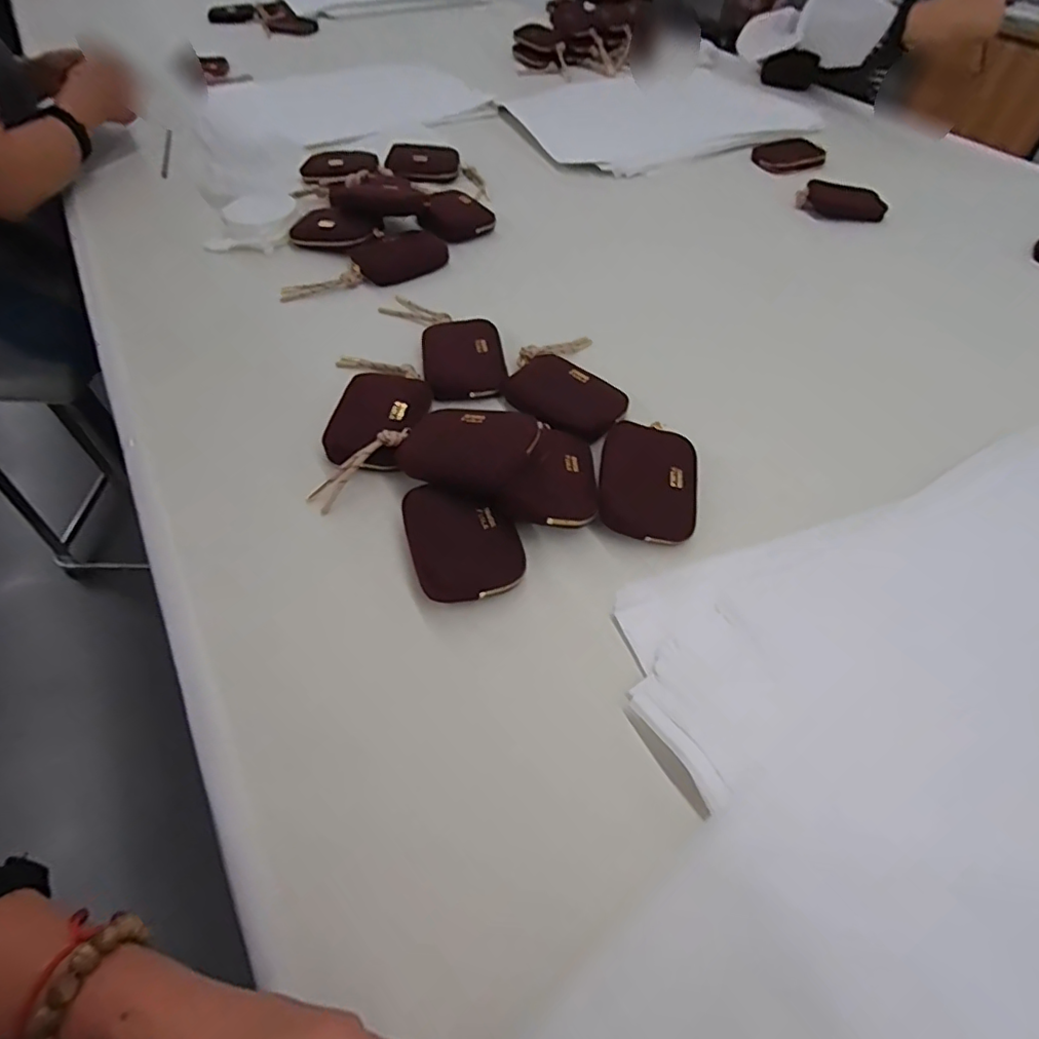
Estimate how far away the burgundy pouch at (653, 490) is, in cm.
49.4
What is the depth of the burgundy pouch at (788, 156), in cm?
96.6
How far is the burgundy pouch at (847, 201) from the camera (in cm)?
85.1
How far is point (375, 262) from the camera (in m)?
0.697
